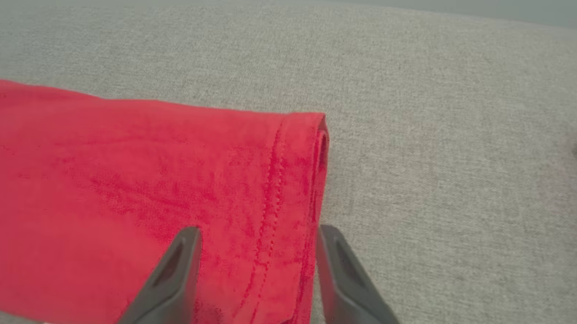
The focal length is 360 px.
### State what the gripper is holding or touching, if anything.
The gripper doesn't appear to be gripping anything; its open fingers are over the edge of the red cloth.

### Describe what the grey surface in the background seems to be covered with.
It seems to be covered with a woven, textured fabric.

### Quick one: depth of the surface at 171,218?
13.4 cm

### Tell me if the surface at 28,179 is farther away than the surface at 121,257. (Y/N)
Y

### Estimate how far from the lens the stitched hem seen at 287,203 is.
13.1 cm

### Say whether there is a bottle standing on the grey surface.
No, there isn't.

